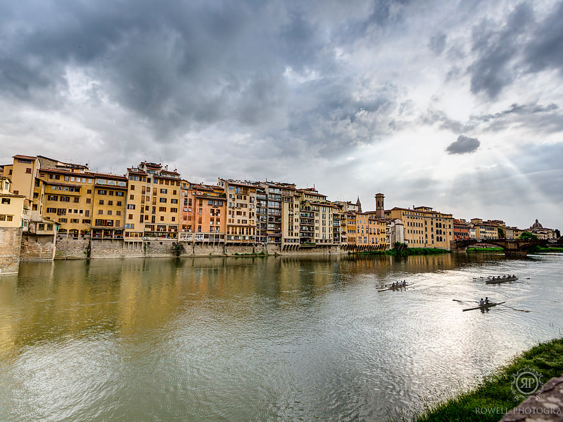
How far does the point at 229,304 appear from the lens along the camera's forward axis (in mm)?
24374

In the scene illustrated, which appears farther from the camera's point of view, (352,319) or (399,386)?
(352,319)

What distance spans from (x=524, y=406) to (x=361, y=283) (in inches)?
1380

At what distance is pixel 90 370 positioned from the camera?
12.6 m

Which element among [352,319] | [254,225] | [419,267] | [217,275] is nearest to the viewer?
[352,319]

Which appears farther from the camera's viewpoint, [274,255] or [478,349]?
[274,255]

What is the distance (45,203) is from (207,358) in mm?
61551

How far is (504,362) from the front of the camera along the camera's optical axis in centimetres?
1421

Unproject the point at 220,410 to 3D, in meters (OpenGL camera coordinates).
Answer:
(-2.26, -7.31, -10.36)

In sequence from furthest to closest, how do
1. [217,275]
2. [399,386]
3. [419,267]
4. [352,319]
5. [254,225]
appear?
[254,225]
[419,267]
[217,275]
[352,319]
[399,386]

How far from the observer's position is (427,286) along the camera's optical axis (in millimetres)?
36043

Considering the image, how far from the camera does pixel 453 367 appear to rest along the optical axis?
13859 mm

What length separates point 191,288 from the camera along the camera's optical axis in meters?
30.8

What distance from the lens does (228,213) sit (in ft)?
242

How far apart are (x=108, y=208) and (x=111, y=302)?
44.9 m

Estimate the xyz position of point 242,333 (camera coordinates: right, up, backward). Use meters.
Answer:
(-2.48, -7.63, -17.73)

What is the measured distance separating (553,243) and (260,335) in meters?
95.9

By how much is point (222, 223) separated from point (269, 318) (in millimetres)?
54701

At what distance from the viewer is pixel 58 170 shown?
57822mm

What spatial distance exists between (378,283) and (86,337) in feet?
105

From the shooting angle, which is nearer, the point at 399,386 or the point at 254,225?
the point at 399,386

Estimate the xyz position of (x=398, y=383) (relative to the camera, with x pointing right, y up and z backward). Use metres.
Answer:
(4.95, -7.35, -12.37)

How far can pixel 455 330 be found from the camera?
19280 millimetres
